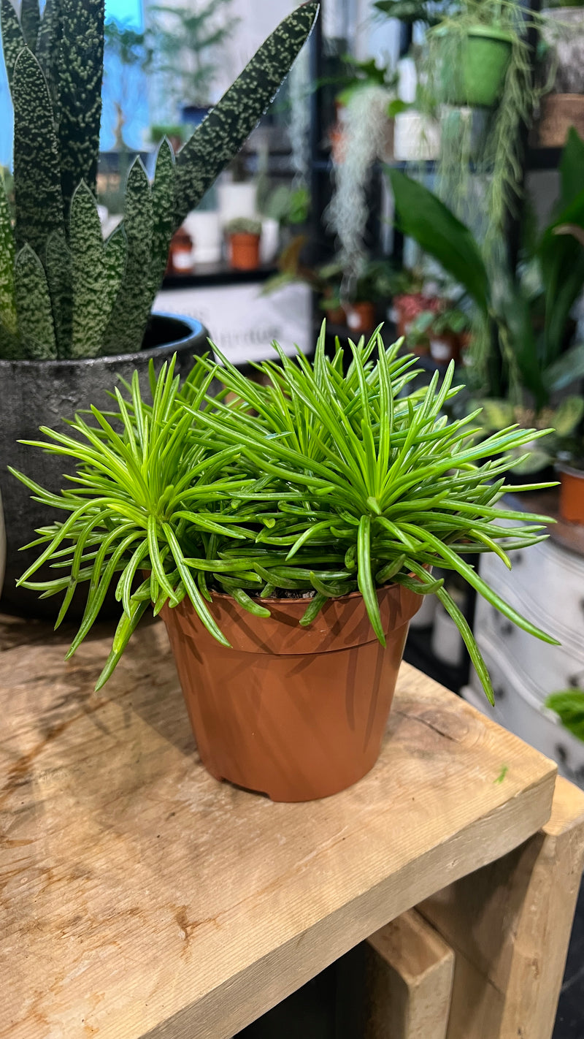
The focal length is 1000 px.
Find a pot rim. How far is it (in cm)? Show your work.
Pixel: (304, 598)
Endpoints: (170, 607), (419, 595)
Apparent span = sqrt((419 - 170)**2 + (607 - 595)**2) = 249 px
Actual span ~ 11.2 cm
Distance from the camera = focal length * actual span / apparent span = 1000 * 11.2 / 249 = 45.0 cm
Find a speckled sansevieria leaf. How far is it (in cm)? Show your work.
Pixel: (36, 157)
Endpoints: (25, 47), (41, 253)
Apparent span = sqrt((41 - 25)**2 + (253 - 47)**2) = 207 px
Actual span ~ 11.7 cm
Distance from the camera = focal length * actual span / apparent span = 1000 * 11.7 / 207 = 56.5 cm
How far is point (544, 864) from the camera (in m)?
0.551
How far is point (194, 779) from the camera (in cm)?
52.5
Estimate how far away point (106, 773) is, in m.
0.530
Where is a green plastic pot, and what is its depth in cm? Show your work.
Pixel: (476, 66)
Endpoints: (458, 104), (495, 27)
Apparent span = sqrt((495 - 458)**2 + (104 - 27)**2) = 85 px
Actual span ~ 12.3 cm
Distance from the camera = focal length * actual span / apparent span = 1000 * 12.3 / 85 = 144.7 cm
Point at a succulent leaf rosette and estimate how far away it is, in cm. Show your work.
Pixel: (280, 490)
Endpoints: (36, 495), (504, 478)
Apparent span = sqrt((504 - 36)**2 + (495 - 478)**2) = 468 px
Actual span ~ 21.8 cm
Distance from the camera = focal length * actual span / apparent span = 1000 * 21.8 / 468 = 46.6 cm
